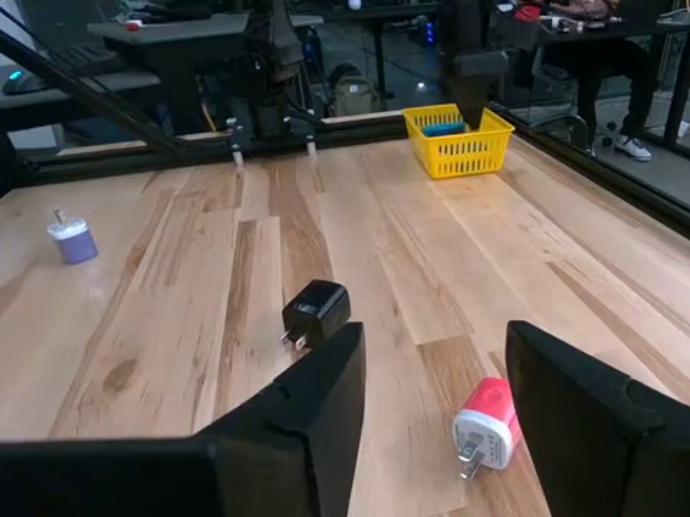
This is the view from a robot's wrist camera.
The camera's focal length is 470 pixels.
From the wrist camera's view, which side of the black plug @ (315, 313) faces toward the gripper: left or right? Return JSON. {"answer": "right"}
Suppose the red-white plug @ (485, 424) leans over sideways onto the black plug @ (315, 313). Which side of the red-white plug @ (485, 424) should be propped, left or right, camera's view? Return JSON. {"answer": "left"}
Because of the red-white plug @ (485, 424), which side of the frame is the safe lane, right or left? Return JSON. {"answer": "left"}
